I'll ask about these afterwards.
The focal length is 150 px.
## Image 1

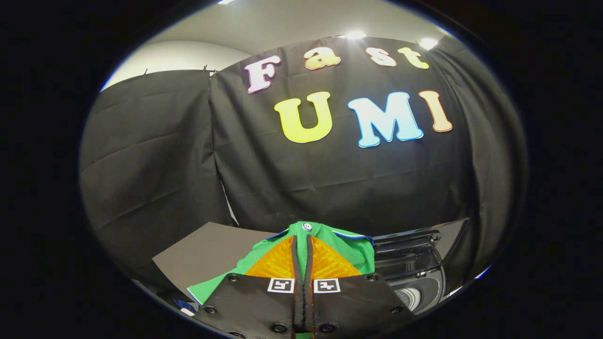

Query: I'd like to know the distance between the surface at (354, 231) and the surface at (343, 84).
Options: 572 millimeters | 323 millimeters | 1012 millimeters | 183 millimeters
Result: 1012 millimeters
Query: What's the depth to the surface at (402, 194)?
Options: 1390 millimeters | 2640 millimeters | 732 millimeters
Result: 732 millimeters
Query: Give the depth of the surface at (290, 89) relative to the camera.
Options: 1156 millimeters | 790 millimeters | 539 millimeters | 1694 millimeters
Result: 790 millimeters
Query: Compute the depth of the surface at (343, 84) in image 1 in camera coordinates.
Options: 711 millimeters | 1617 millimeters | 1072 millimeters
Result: 711 millimeters
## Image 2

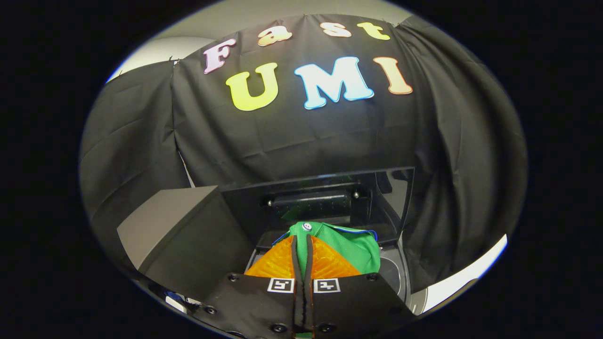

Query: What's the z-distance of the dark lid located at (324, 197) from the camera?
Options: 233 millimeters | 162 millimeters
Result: 233 millimeters
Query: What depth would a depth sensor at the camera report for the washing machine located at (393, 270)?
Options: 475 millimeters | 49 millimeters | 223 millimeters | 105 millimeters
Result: 223 millimeters
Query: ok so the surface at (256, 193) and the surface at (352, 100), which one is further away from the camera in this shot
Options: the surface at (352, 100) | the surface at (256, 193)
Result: the surface at (352, 100)
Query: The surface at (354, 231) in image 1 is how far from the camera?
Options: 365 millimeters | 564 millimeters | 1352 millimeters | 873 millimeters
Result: 873 millimeters
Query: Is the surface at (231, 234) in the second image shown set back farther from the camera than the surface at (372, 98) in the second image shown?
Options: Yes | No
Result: No
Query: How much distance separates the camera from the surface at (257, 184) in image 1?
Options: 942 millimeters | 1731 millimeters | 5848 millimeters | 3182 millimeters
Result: 942 millimeters
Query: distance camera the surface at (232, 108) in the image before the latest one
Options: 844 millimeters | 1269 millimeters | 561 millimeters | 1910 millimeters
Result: 844 millimeters
